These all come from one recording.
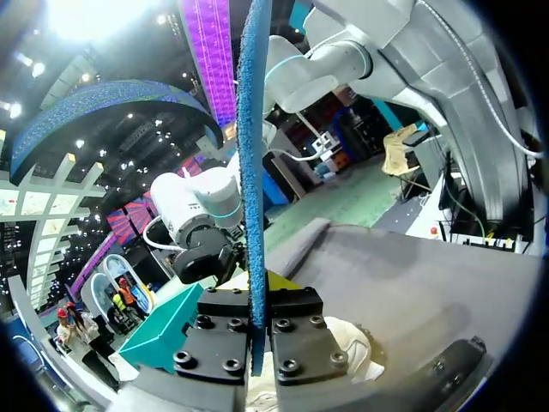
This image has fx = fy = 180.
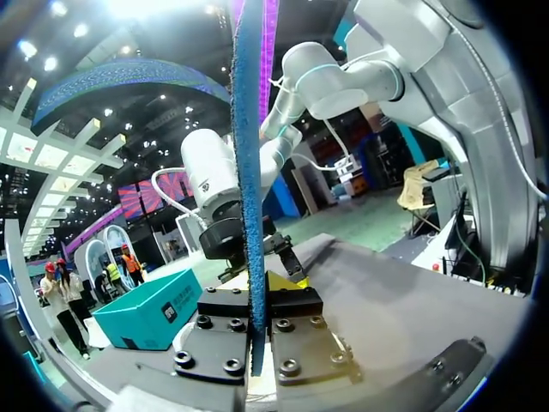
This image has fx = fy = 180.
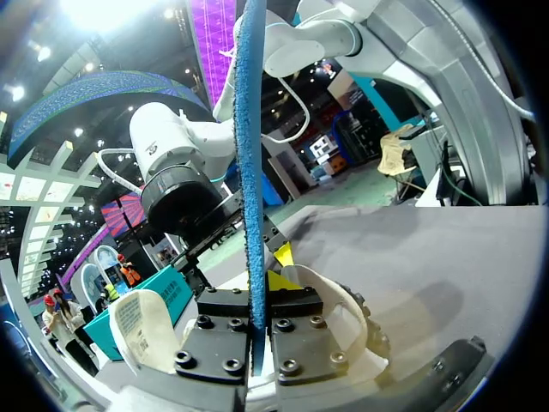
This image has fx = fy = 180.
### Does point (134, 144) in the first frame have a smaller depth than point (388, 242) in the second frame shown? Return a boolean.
false

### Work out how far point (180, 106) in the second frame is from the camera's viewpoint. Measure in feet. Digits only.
14.6

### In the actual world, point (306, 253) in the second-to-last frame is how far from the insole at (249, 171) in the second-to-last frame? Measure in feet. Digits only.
2.3

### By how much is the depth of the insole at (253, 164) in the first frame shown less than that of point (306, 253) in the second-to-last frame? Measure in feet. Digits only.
2.2

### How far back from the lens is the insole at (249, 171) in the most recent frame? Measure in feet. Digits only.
0.2

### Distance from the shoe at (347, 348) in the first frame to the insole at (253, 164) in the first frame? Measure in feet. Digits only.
0.6

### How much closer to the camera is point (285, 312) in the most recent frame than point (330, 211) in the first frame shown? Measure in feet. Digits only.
10.5

